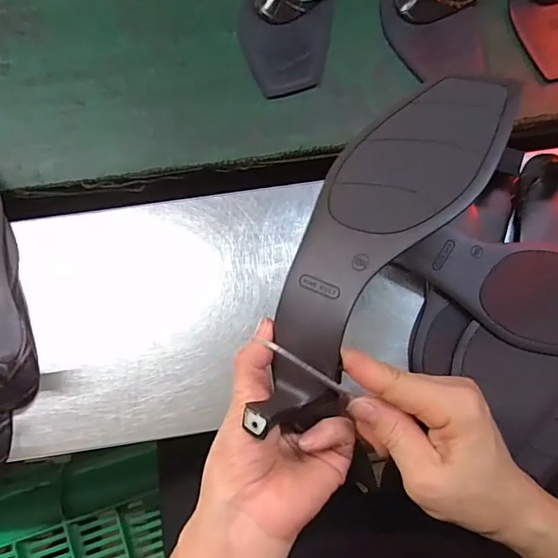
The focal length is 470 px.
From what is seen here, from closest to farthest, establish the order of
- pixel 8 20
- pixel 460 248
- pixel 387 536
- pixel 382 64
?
pixel 387 536
pixel 460 248
pixel 382 64
pixel 8 20

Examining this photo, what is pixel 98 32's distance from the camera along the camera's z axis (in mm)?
493

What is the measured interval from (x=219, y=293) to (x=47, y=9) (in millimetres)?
344

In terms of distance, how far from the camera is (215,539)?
9.88 inches

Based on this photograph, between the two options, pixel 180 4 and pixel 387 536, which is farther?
pixel 180 4

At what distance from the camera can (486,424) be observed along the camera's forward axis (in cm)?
24.5

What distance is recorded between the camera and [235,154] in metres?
0.45

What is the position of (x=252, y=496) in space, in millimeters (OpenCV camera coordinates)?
(-13, 119, 254)

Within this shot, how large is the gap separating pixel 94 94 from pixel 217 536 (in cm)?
40.9

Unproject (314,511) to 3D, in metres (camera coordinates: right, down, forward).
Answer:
(0.021, 0.132, 0.261)

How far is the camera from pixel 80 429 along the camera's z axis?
0.39 metres

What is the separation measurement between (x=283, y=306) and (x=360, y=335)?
13.1 cm

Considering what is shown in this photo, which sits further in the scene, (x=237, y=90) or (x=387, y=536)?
(x=237, y=90)

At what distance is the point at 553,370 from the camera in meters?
0.34

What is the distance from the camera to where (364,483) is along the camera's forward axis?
353 mm

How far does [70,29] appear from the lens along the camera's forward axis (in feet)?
1.63

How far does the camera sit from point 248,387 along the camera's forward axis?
280 millimetres

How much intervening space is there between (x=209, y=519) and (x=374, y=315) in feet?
0.67

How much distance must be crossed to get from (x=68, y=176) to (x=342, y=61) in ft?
0.92

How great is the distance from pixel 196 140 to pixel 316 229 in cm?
22.7

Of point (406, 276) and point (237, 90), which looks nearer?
point (406, 276)

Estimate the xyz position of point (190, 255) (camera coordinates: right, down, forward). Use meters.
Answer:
(-0.074, -0.019, 0.423)

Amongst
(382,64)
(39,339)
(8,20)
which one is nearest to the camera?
(39,339)
